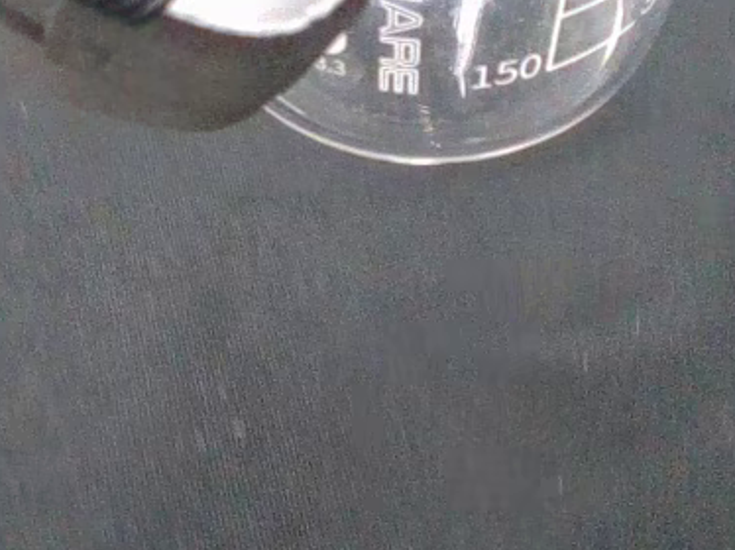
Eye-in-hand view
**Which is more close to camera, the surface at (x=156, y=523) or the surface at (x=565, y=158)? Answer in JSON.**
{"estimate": "surface at (x=156, y=523)"}

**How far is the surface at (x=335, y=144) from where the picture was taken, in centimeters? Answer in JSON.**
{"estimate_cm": 19.2}

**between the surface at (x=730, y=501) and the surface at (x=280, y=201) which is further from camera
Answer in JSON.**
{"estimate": "surface at (x=280, y=201)"}

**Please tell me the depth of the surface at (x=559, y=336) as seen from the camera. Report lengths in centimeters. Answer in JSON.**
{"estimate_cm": 17.7}

